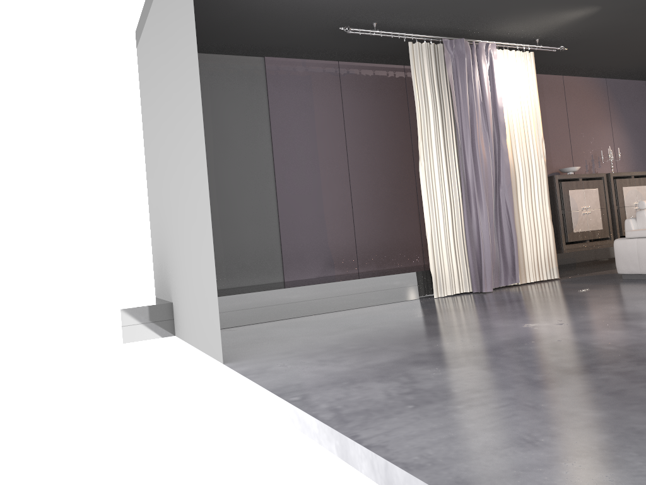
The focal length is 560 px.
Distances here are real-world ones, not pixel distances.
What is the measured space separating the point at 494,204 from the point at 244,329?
326 centimetres

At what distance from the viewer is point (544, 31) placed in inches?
266

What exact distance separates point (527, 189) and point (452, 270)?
1519 mm

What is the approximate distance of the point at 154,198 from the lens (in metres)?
5.62

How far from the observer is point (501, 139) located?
21.2 feet

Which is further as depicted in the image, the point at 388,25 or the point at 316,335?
the point at 388,25

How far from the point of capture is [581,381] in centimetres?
243

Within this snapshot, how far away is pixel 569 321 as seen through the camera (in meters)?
3.93

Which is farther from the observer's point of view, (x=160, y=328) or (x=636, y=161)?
(x=636, y=161)

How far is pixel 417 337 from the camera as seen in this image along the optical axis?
3.84 meters

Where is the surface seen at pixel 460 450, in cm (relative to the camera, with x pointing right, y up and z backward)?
(44, -75, -179)

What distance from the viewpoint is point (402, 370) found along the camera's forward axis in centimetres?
293

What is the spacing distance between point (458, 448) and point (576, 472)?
0.37 m

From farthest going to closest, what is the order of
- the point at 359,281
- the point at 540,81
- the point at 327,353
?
the point at 540,81
the point at 359,281
the point at 327,353

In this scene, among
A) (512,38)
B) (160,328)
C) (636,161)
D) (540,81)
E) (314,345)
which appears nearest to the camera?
(314,345)

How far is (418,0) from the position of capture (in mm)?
5514

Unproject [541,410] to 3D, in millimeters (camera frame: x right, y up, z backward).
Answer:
(822, -734, -2102)

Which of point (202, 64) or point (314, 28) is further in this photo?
point (202, 64)

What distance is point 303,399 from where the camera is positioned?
255 cm

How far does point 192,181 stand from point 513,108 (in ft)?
14.4

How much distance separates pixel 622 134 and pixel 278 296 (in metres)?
7.02

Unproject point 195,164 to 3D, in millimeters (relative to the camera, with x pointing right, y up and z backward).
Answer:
(-892, 351, -3900)

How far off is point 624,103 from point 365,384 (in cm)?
873
